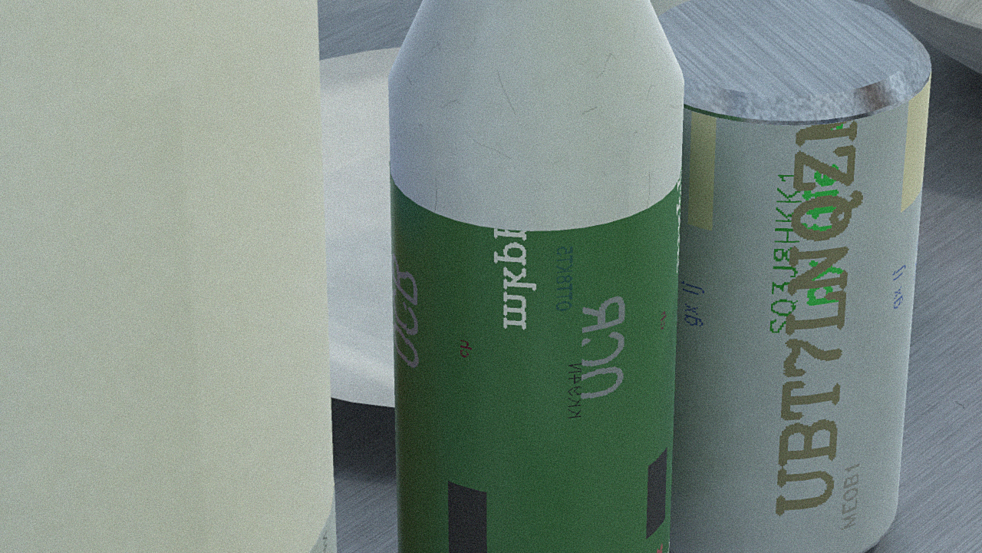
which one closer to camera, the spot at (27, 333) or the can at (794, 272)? The spot at (27, 333), it seems.
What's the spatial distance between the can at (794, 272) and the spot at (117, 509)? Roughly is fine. I get 28 cm.
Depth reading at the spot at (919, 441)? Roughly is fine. 70 cm or so.
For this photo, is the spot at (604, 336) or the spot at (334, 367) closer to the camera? Going with the spot at (604, 336).
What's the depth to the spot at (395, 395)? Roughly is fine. About 60 cm.
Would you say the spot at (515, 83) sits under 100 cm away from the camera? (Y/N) Y
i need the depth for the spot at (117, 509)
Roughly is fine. 35 cm or so.
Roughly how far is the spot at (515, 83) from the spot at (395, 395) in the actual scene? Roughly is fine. Around 9 cm, point to point.
